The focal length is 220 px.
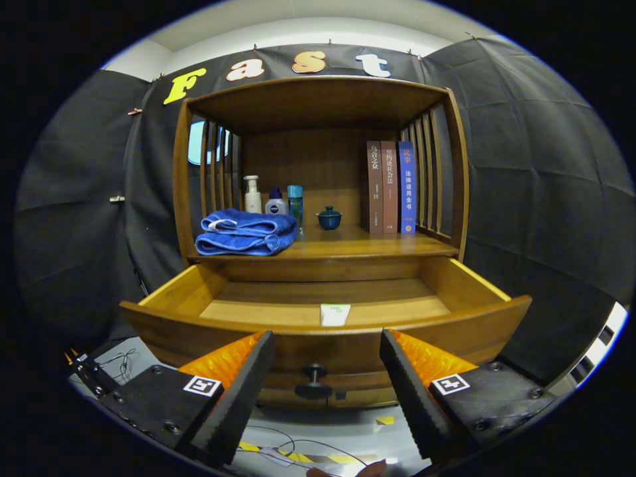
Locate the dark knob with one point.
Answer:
(313, 386)

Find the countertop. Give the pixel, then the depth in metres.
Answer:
(363,248), 0.405 metres

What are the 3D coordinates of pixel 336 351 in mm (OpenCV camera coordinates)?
(14, 108, 158)

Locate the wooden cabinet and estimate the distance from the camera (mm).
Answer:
[324, 100], 400 mm

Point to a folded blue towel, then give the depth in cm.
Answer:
(245, 233), 37.8 cm

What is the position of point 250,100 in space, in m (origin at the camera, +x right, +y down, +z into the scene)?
(-0.152, -0.347, 0.363)

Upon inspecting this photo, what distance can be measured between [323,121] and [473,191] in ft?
2.43

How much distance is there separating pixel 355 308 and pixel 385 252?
128 millimetres

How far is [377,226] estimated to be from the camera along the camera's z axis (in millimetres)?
535

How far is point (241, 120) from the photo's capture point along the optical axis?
48.6 centimetres

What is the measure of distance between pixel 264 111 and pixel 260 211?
31.3cm

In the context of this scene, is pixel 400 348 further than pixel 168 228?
No

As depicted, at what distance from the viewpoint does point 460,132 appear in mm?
298

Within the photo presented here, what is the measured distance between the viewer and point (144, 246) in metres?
1.01

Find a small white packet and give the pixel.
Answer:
(334,314)

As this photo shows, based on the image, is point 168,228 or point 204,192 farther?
point 168,228

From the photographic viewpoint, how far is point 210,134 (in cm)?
46.1

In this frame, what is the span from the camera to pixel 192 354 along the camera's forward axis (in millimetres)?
177

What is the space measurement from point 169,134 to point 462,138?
1.36m

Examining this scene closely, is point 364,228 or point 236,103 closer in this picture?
point 236,103

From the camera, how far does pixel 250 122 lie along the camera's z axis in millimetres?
508

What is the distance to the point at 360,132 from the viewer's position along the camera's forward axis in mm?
622

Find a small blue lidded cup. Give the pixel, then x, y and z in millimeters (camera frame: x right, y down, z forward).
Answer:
(330, 216), at (32, -66, 571)
